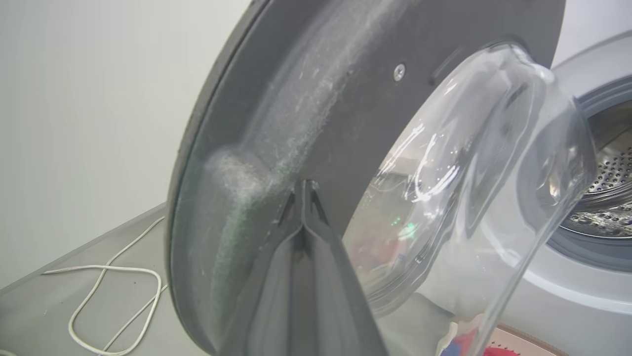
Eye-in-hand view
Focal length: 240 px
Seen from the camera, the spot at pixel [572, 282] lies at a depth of 0.42m.
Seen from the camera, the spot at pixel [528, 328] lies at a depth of 0.49m.
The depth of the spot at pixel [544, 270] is 0.45m.
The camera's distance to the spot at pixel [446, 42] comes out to 0.12m.
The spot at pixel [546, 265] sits 0.44m from the camera.
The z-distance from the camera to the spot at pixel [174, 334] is 0.55m.
